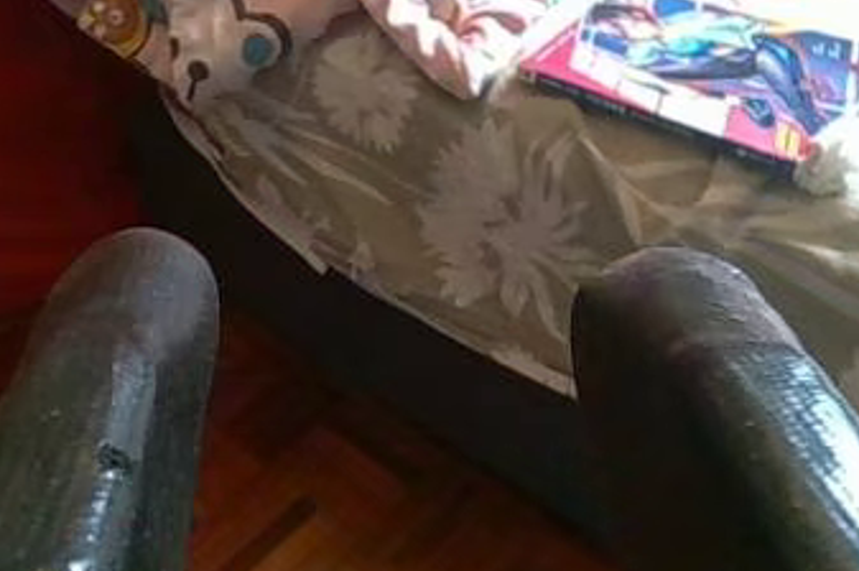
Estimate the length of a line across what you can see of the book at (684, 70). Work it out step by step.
Actual size ≈ 20.7 cm
Endpoints: (557, 38), (851, 112)
Size in pixels = √((851 − 557)² + (112 − 38)²) = 303 px
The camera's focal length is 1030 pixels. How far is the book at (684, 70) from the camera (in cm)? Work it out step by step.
Distance from the camera = focal length × actual size / size in pixels = 1030 × 20.7 / 303 = 70.4 cm
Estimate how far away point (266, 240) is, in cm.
102.8
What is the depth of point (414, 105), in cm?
79.6
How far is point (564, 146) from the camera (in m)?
0.723
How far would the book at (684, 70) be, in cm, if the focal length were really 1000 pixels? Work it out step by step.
Distance from the camera = focal length × actual size / size in pixels = 1000 × 20.7 / 303 = 68.3 cm
